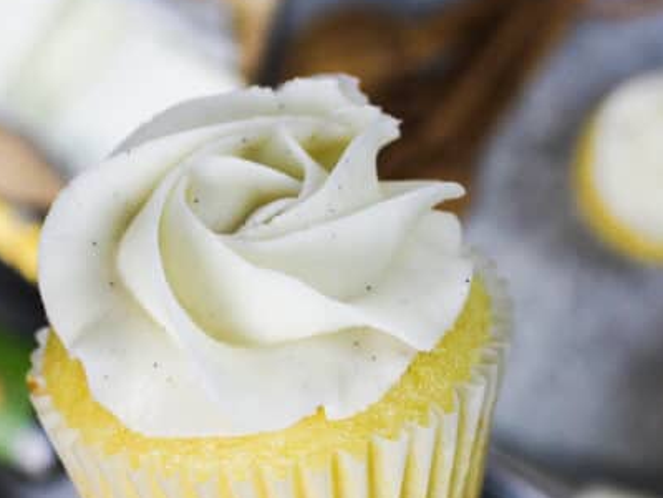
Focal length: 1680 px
Guess how far pixel [428, 394] is from the lens.
Answer:
Depth: 10.5 inches.
How far does the cupcake at pixel [269, 346] lie from the point of view of this shot?
Answer:
It's about 10.4 inches away.
How far does the frosting swirl at pixel [249, 263] lie from the point of view of this shot?
Answer:
It's roughly 10.3 inches from the lens.
What's the camera depth reading for pixel [400, 254]?
Answer:
I'd estimate 10.7 inches.
How far back from the lens is pixel [128, 417]?
Answer:
10.3 inches, roughly.
How far is pixel [352, 312] from where the picture was taken?
Answer:
Its depth is about 10.2 inches.
